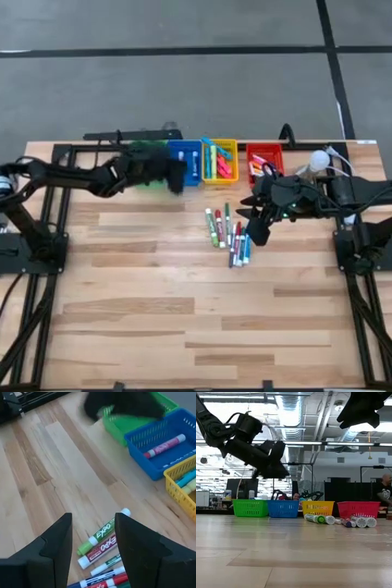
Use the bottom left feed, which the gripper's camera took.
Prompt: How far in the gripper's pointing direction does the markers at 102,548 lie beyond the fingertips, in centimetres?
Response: Estimated 16.1 centimetres.

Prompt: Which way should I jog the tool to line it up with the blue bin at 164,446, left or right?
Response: My answer: right.

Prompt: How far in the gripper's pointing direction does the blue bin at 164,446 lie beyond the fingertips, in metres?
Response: It's 0.314 metres.

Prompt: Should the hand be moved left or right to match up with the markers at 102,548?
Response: Right for the markers at 102,548.

